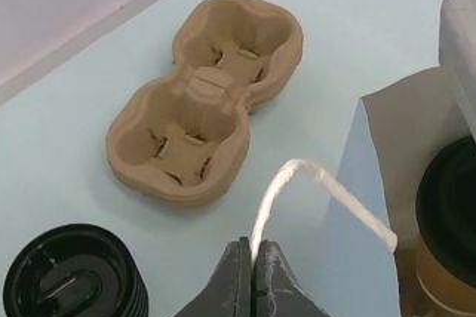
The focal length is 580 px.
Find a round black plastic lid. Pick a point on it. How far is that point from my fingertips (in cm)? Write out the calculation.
Where the fingertips would meet: pixel (253, 255), depth ≈ 14.9 cm
Round black plastic lid: pixel (74, 292), depth ≈ 40.6 cm
Ahead = object depth - fingertip depth = 40.6 - 14.9 = 25.7 cm
Right of the fingertips ≈ -12.8 cm
Down from the fingertips ≈ 5.7 cm
Distance = sqrt(ahead^2 + right^2 + down^2) = sqrt(25.7^2 + (-12.8)^2 + 5.7^2) = 29.3 cm
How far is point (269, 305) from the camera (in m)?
0.098
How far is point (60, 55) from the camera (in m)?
0.592
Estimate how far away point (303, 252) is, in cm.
48.6
